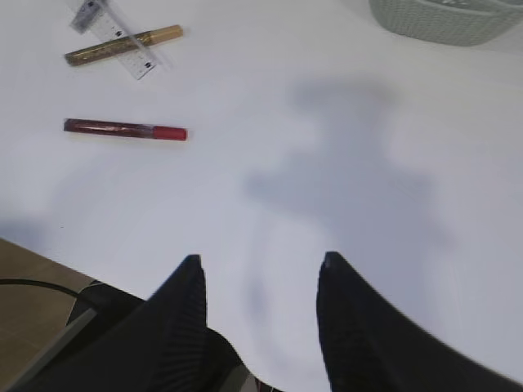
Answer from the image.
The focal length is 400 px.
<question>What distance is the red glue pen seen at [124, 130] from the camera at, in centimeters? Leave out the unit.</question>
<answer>41.5</answer>
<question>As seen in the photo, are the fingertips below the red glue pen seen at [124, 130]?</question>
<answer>yes</answer>
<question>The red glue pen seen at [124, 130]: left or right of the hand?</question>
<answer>left</answer>
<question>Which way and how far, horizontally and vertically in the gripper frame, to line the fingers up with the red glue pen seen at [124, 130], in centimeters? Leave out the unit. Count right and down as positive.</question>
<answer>(-13.3, 5.1)</answer>
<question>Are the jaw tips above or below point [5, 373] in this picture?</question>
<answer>above</answer>
